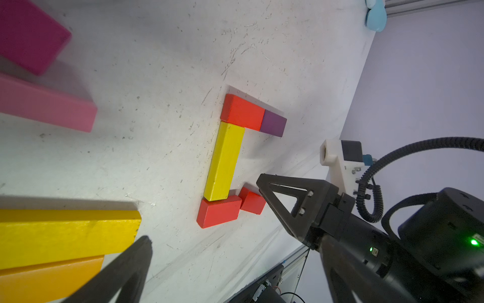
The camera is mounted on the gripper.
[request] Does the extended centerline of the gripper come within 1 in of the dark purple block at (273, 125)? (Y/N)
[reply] N.
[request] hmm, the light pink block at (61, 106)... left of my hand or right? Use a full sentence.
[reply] The light pink block at (61, 106) lies to the gripper's left.
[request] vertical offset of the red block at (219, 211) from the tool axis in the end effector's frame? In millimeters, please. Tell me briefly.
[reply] The gripper should go 77 mm down.
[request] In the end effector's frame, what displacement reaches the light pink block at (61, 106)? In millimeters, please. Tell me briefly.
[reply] Move 93 mm left, 67 mm up and 27 mm forward.
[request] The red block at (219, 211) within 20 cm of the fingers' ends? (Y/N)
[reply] Y.
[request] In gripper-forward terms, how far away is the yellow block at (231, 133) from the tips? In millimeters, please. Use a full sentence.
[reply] Looking down the gripper's axis, the fingertips are behind the yellow block at (231, 133) by 120 mm.
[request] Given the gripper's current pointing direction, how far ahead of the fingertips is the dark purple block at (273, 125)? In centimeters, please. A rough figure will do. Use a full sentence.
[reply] The remaining forward travel before the fingers are even with the dark purple block at (273, 125) is 17 cm.
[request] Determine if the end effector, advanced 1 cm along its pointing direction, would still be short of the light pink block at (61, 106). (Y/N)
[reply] Y.
